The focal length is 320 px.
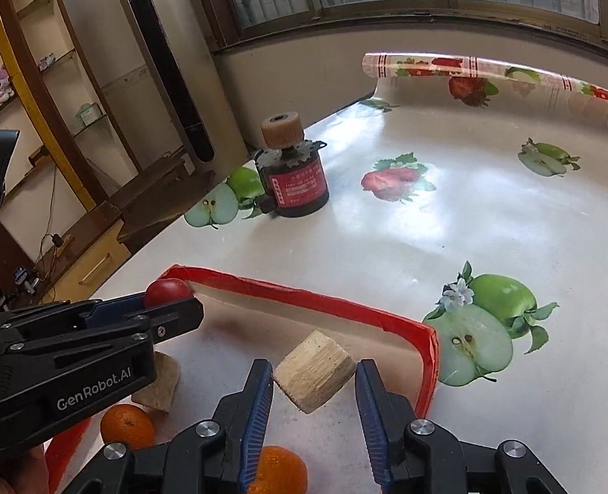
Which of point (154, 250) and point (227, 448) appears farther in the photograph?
point (154, 250)

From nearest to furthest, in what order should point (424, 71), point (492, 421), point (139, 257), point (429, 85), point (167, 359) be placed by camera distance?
point (492, 421)
point (167, 359)
point (139, 257)
point (424, 71)
point (429, 85)

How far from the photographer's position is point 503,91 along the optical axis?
347mm

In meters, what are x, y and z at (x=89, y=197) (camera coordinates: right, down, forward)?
(-1.321, -0.346, 1.620)

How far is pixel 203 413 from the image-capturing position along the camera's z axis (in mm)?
168

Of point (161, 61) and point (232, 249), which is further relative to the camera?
point (161, 61)

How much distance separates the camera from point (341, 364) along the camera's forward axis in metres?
0.11

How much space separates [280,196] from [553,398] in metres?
0.26

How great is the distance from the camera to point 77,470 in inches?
5.71

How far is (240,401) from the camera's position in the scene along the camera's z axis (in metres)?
0.09

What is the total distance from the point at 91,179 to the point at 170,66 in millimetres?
801

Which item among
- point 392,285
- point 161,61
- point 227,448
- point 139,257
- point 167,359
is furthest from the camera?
point 161,61

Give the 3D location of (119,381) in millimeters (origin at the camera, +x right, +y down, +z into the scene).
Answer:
(-62, 43, 86)

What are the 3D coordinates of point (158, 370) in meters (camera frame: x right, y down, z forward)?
(-0.092, 0.075, 0.172)

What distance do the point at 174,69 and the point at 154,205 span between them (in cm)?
88.6

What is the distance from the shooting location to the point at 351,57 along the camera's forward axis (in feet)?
4.07

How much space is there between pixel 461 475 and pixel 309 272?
0.637 feet

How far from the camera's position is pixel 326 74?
1383 mm

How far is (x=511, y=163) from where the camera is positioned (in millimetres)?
282

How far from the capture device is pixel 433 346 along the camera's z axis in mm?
138

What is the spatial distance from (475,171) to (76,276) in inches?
68.20

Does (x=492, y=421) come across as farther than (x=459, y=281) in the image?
No

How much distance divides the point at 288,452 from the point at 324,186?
9.03 inches
